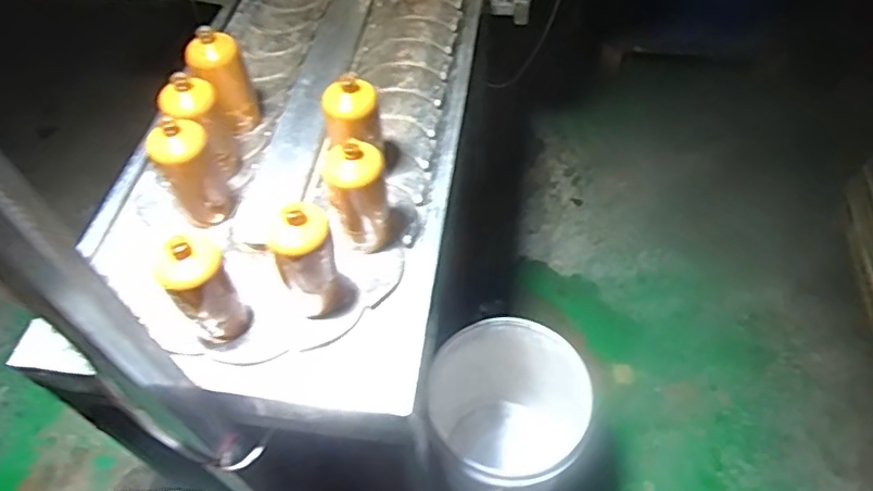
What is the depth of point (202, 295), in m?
0.798
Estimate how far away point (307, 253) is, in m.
0.824
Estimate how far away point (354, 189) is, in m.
0.888
